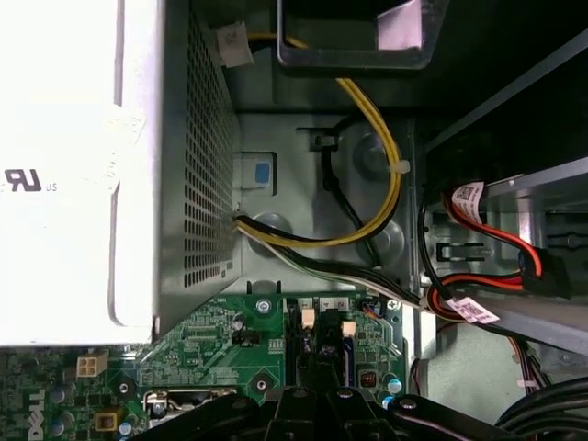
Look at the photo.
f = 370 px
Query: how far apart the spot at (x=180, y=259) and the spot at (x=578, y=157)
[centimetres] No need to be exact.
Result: 12 cm
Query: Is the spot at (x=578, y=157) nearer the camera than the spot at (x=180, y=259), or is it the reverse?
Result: the spot at (x=180, y=259)
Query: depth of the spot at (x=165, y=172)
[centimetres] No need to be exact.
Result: 7 cm
